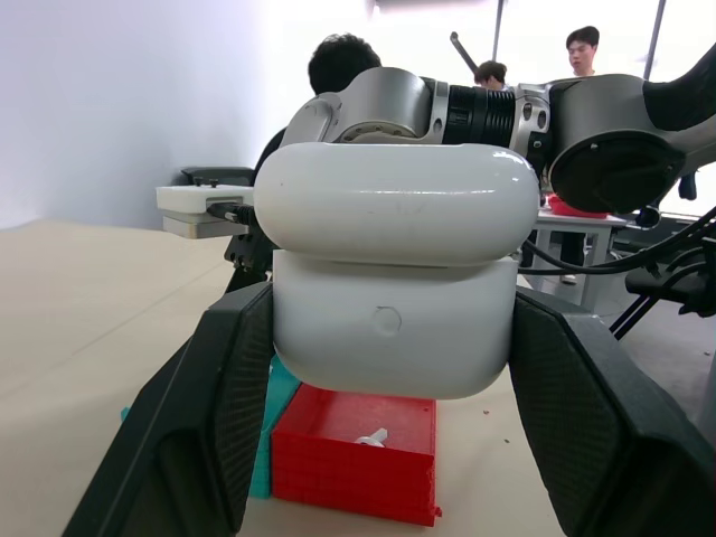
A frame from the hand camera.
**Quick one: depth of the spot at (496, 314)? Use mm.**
85

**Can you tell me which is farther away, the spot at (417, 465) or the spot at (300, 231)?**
spot at (417, 465)

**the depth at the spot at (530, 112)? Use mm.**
252

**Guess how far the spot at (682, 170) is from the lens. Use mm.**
244

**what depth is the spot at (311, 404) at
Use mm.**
260

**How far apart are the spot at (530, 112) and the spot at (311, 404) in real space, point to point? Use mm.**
212

